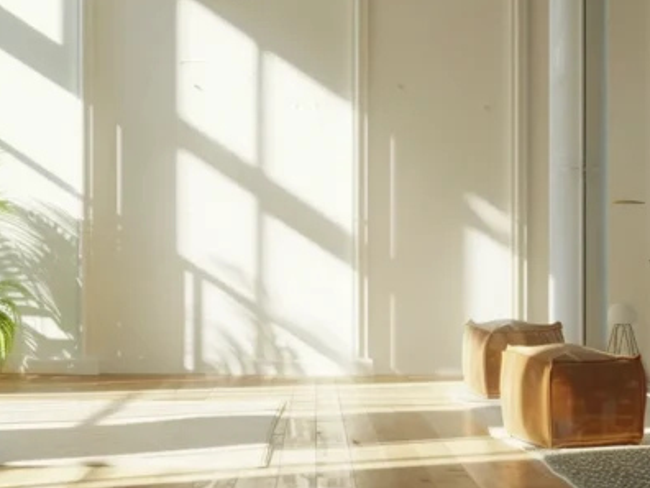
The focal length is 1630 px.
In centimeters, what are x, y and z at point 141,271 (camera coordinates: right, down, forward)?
(-138, 21, 1223)

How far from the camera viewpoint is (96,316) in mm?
12225

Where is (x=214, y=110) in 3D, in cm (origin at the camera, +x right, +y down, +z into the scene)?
(-83, -100, 1225)

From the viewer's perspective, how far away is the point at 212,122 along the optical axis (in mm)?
12252

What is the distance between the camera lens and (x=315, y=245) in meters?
12.3

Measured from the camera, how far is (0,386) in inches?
432

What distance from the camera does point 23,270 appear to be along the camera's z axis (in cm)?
1214

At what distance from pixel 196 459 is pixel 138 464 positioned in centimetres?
28

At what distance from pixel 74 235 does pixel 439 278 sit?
9.01ft

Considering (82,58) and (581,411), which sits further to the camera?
(82,58)

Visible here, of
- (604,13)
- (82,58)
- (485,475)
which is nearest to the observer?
(485,475)

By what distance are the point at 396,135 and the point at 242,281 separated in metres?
1.59

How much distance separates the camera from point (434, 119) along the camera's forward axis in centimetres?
1231

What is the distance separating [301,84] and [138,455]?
557cm

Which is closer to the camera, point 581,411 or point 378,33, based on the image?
point 581,411

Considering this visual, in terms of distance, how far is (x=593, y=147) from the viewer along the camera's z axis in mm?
9659

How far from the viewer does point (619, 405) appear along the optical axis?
296 inches

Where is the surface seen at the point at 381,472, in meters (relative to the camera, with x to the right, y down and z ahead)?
(0.23, 0.93, 6.71)

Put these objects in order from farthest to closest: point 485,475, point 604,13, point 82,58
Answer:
point 82,58
point 604,13
point 485,475

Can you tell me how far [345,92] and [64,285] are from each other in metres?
2.55

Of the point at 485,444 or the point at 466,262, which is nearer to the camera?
the point at 485,444

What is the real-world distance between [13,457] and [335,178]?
5.63 meters

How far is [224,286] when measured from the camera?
40.3 feet
